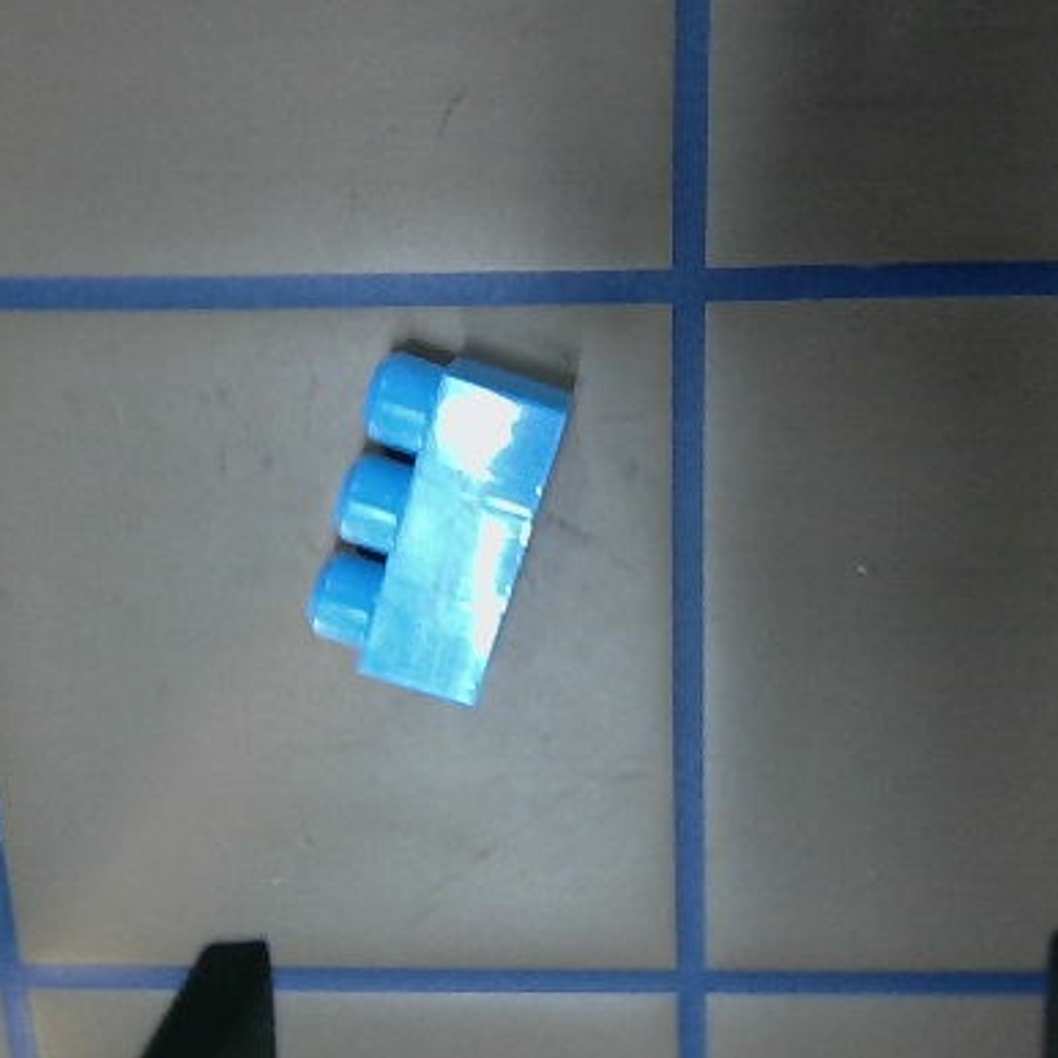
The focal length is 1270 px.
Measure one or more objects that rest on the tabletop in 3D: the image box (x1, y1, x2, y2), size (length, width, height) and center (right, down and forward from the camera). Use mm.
blue toy brick: [309, 353, 569, 705], [99, 56, 30], [-27, -5, 386] mm

